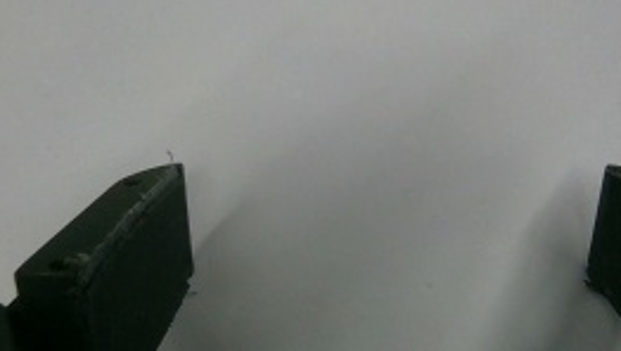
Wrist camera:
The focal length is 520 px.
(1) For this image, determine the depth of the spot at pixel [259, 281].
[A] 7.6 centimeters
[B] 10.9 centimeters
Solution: B
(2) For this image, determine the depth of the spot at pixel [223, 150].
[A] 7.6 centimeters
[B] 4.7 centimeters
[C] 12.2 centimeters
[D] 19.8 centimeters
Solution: C
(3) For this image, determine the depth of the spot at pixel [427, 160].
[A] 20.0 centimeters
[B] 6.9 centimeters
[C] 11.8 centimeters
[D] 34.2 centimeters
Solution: C
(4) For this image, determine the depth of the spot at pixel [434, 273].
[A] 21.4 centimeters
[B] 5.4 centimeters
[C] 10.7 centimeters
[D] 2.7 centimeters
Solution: C
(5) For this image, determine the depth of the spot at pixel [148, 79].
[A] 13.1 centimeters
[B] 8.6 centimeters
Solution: A
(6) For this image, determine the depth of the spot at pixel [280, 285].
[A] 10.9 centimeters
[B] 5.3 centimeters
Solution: A
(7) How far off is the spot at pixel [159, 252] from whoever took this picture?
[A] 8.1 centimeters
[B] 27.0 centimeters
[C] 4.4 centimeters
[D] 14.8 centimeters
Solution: A
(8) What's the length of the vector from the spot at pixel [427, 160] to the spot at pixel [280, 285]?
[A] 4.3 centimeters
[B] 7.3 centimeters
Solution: A
